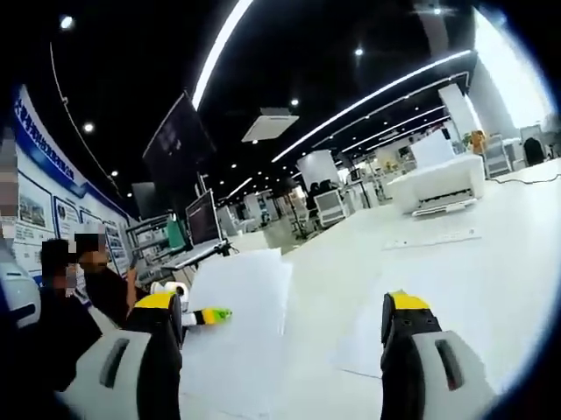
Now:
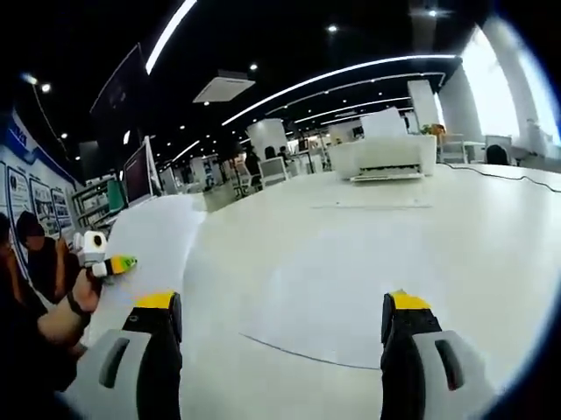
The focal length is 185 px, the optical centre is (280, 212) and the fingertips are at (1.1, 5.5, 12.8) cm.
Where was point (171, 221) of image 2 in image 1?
[260, 274]
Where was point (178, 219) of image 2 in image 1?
[268, 271]
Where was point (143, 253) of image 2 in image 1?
[235, 303]
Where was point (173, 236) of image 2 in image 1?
[267, 290]
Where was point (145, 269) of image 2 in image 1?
[237, 319]
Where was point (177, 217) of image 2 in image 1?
[266, 269]
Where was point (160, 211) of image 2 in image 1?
[250, 265]
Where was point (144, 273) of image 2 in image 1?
[235, 323]
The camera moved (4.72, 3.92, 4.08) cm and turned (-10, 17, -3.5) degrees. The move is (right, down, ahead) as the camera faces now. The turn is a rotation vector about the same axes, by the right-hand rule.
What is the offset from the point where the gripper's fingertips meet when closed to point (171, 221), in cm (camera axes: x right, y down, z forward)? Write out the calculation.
In image 1: (260, 274)
Lens distortion: too large to triangulate
Depth by eye ≈ 25.8 cm
Right of the camera ≈ -17.5 cm
Down from the camera ≈ 1.5 cm
From the fingertips = (right, down, depth) − fingertips = (-17.5, 1.5, 25.8) − (1.1, 5.5, 12.8) = (-18.6, -4.0, 13.0) cm
Between the fingers? no
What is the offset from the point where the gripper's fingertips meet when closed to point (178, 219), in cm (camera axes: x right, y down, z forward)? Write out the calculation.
In image 1: (268, 271)
Lens distortion: too large to triangulate
Depth by eye ≈ 26.3 cm
Right of the camera ≈ -16.4 cm
Down from the camera ≈ 1.1 cm
From the fingertips = (right, down, depth) − fingertips = (-16.4, 1.1, 26.3) − (1.1, 5.5, 12.8) = (-17.5, -4.4, 13.5) cm
Between the fingers? no
